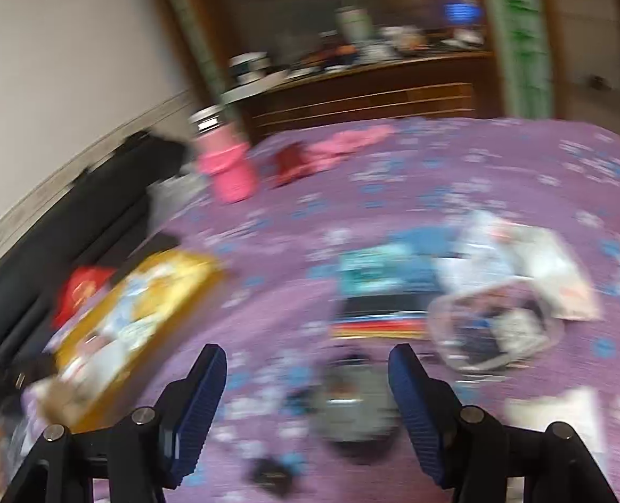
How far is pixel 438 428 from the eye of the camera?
70 millimetres

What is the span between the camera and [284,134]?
0.862m

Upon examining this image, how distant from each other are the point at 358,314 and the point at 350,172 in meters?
0.331

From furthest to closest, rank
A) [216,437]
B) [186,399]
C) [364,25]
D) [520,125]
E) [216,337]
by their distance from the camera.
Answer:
[364,25], [520,125], [216,337], [216,437], [186,399]

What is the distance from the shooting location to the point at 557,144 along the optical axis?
440mm

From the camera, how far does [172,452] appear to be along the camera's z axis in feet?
0.215

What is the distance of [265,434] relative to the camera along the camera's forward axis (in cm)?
23.5

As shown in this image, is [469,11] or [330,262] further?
[469,11]

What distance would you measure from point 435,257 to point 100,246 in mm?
1323

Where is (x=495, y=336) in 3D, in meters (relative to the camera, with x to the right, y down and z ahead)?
(0.138, 0.062, 0.210)

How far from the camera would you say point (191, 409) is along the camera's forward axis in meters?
0.080

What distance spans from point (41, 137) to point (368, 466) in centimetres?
174.7

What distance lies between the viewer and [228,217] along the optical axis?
57.5cm

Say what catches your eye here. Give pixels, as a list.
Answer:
- clear plastic bag [495,331]

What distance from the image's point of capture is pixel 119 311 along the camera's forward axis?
16.30 inches

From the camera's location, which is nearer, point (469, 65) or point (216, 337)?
point (216, 337)

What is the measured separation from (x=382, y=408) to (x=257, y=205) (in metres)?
0.453

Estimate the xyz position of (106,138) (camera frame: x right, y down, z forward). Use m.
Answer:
(-1.060, -0.604, 1.401)
